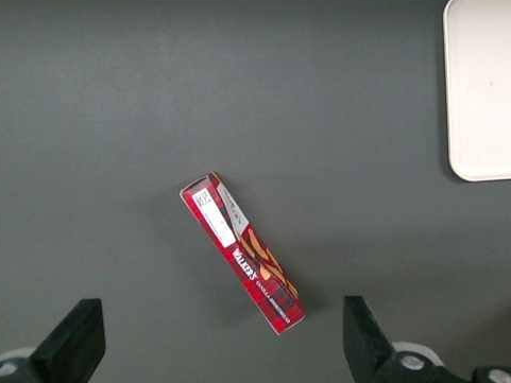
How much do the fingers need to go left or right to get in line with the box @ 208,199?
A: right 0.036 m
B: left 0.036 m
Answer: B: left 0.036 m
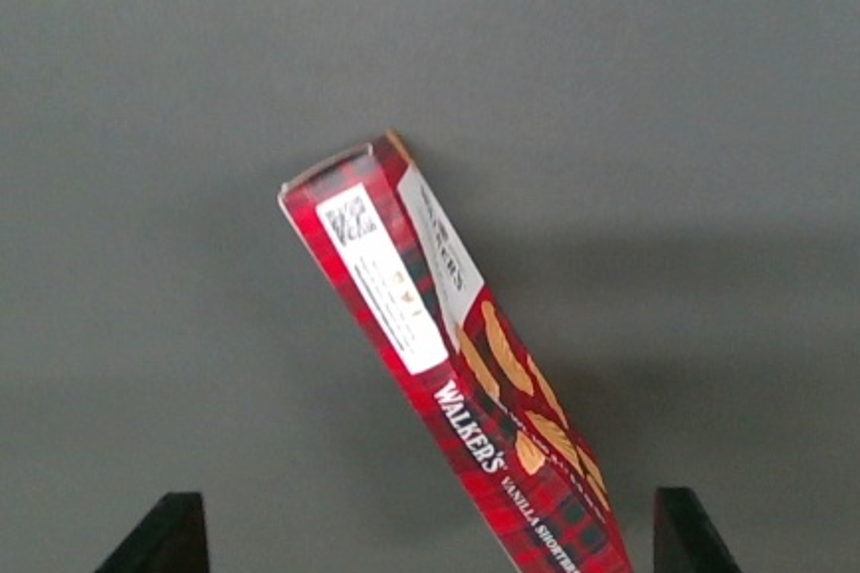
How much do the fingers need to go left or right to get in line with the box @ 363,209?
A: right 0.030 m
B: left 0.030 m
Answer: B: left 0.030 m
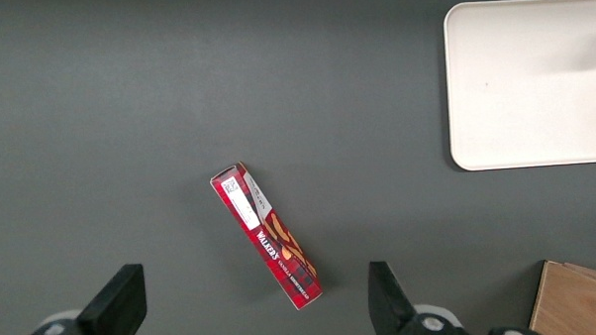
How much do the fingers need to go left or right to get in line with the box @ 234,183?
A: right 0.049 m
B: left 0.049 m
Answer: B: left 0.049 m
